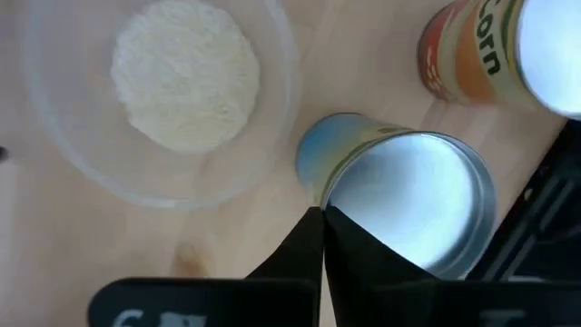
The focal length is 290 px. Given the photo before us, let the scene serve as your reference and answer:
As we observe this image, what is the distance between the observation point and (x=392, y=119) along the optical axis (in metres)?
0.217

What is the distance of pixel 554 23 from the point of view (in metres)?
0.111

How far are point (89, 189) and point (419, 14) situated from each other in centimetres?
28.4

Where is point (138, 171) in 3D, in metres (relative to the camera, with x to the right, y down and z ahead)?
(-0.114, 0.004, 0.216)

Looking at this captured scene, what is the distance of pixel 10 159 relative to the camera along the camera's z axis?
0.233m

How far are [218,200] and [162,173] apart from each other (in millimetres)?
47

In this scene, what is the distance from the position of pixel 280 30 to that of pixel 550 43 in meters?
0.148

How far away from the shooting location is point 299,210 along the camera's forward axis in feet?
0.781

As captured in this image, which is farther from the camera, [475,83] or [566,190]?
[566,190]

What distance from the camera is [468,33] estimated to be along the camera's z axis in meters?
0.141

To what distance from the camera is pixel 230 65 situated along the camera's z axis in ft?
0.652

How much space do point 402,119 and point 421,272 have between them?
0.570 feet

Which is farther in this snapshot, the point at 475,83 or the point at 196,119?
the point at 196,119

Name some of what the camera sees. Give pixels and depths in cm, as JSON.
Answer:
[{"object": "orange corn-labelled tin", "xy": [467, 54], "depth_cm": 14.3}]

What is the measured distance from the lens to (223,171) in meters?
0.229

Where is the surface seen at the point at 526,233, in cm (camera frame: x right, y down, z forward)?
(18.6, 5.4, 23.1)

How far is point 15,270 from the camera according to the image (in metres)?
0.261

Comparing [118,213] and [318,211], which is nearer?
[318,211]
